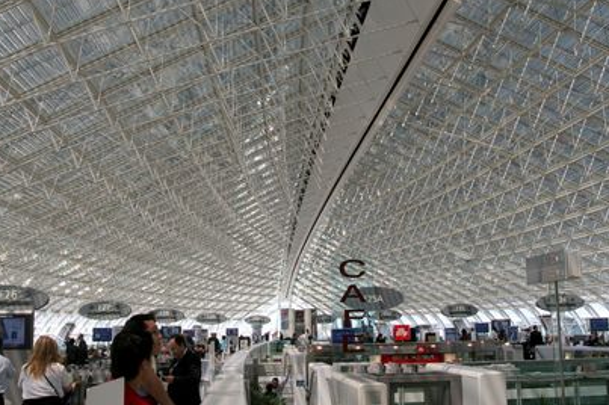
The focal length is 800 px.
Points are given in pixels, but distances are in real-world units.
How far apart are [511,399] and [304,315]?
4114cm

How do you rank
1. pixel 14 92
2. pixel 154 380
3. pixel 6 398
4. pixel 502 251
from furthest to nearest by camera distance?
pixel 502 251, pixel 14 92, pixel 6 398, pixel 154 380

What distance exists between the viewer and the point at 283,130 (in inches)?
1208

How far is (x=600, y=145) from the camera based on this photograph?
35.9m

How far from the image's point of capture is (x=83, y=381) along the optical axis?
18326 millimetres

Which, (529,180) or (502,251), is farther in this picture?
(502,251)

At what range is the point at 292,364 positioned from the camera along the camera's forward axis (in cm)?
2700

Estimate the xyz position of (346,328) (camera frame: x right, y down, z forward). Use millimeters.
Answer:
(1569, 4668, 29628)

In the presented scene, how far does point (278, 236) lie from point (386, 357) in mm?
55738

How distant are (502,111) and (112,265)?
35.0 metres

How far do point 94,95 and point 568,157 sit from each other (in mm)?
23702

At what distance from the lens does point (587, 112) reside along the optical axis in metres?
33.4

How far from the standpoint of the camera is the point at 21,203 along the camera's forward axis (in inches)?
1531

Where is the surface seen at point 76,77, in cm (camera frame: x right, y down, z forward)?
(-650, -355, 2293)

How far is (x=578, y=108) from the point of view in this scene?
34338 mm

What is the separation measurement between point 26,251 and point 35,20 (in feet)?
108

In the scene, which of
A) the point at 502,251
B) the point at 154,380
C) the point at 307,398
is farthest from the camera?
the point at 502,251

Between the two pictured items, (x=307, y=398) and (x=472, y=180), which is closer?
(x=307, y=398)

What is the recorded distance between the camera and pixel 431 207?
56.7 metres

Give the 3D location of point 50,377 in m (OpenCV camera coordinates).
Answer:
(-2.23, 1.53, 7.08)

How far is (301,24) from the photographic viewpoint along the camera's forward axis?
2604 centimetres

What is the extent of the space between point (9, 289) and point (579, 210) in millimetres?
36385

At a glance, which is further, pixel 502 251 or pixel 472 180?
pixel 502 251
